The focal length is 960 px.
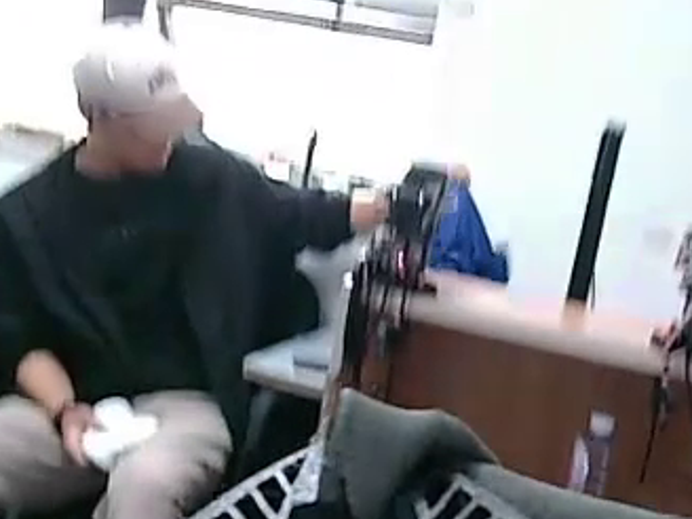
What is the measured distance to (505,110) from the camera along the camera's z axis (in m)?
1.87

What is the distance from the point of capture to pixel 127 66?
1.59 m

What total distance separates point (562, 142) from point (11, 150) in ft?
5.17

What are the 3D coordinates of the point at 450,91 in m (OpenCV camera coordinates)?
(0.208, -0.334, 1.920)

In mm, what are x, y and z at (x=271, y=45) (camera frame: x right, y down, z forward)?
(-182, -524, 2395)

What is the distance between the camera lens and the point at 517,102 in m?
1.86

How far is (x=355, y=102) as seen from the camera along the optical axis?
2.31m

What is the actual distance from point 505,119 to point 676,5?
367 millimetres

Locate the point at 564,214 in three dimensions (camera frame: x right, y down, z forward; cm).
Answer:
(41.7, -8.7, 181.9)

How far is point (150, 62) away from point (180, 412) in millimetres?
585

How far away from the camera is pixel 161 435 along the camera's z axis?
5.159 ft

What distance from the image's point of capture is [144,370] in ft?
5.64

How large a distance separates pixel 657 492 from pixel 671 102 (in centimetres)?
85.4

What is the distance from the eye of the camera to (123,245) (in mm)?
1701

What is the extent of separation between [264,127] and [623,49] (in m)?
0.97

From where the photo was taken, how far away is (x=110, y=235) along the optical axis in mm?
1701

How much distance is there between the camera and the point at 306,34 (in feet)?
7.72

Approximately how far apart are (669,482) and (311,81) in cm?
149.9
